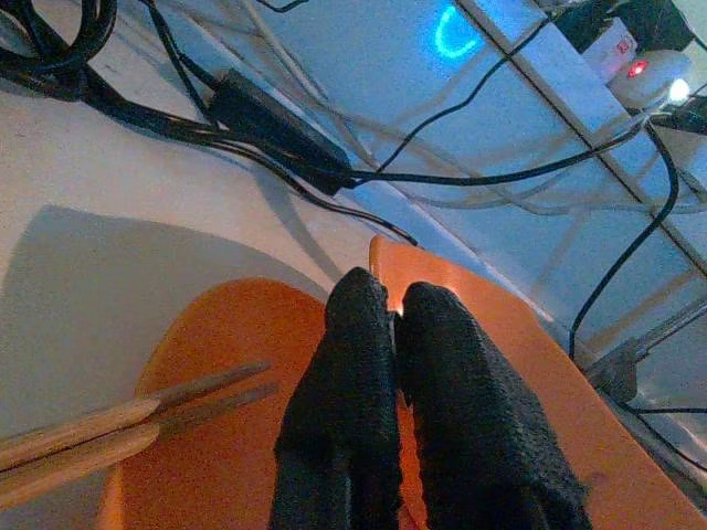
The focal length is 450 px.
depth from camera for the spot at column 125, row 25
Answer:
Estimated at 35.6 centimeters.
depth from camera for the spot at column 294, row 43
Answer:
Estimated at 40.5 centimeters.
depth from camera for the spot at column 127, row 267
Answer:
Estimated at 17.6 centimeters.
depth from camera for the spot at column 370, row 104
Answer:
Estimated at 42.8 centimeters.
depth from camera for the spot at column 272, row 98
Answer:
Estimated at 40.1 centimeters.
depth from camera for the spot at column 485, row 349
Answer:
Estimated at 7.0 centimeters.
